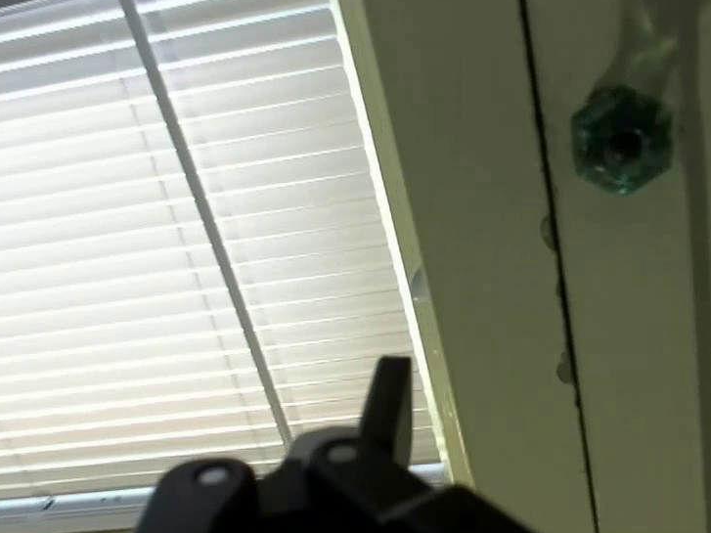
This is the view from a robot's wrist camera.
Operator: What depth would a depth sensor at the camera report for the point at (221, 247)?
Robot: 0.655 meters
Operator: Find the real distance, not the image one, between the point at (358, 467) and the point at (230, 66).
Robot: 0.518 meters
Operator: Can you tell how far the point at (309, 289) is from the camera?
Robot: 0.657 meters
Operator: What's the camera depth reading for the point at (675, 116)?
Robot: 0.211 meters
